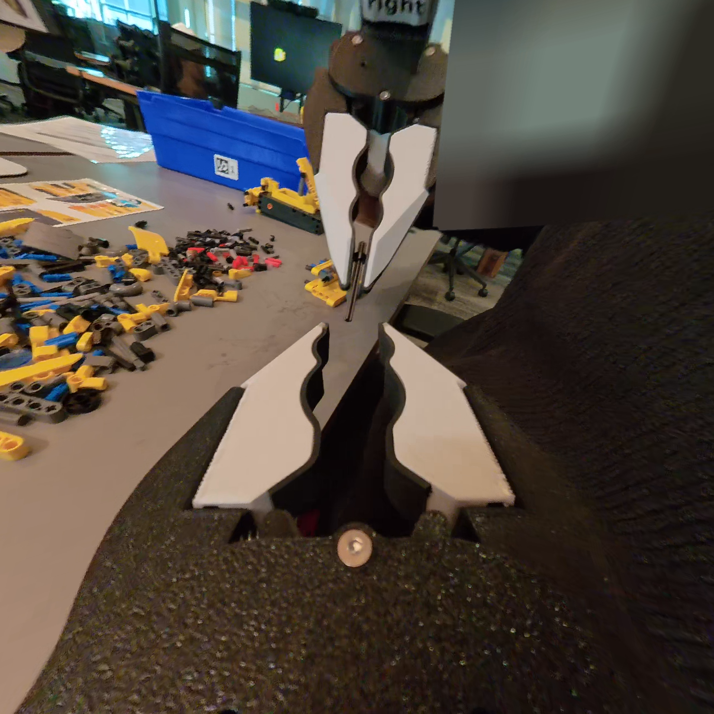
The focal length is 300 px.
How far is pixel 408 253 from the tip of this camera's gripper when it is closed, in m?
0.377

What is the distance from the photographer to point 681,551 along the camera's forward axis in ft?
0.303

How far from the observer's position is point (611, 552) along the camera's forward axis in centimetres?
11.0

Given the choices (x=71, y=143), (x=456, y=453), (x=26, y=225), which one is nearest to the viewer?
(x=456, y=453)

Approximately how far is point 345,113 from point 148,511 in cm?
20.8

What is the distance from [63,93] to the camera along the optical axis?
268.3cm

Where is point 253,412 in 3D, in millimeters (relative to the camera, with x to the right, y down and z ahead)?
(-29, 16, 85)

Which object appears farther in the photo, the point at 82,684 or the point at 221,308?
the point at 221,308

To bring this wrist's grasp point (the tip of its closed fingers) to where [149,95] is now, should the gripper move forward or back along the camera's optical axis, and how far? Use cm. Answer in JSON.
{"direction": "forward", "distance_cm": 33.3}

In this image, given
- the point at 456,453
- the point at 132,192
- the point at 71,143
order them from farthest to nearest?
the point at 71,143 → the point at 132,192 → the point at 456,453

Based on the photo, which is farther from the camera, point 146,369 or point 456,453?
point 146,369

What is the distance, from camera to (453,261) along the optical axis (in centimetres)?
256.0

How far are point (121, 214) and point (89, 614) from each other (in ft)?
1.450

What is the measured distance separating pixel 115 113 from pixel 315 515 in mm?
5629

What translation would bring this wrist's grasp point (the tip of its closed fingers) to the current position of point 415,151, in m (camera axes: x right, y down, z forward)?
(0.033, -0.101, 0.016)

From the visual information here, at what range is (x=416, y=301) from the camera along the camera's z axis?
6.913 feet

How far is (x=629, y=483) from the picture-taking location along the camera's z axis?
0.359ft

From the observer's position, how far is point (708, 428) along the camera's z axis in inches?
3.89

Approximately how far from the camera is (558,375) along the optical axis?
159 mm

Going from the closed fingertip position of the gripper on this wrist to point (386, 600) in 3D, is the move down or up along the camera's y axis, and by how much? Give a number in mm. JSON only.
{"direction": "down", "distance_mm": 52}

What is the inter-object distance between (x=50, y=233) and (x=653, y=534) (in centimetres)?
41.9

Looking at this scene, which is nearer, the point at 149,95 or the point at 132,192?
the point at 132,192

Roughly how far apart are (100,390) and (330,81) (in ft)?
0.735

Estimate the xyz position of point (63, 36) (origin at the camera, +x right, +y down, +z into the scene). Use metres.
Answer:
(-2.358, -2.569, 2.402)

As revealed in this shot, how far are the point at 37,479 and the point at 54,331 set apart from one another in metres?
0.108

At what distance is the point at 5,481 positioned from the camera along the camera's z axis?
0.129 meters

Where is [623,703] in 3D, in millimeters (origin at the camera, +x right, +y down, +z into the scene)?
(33, 43, 37)
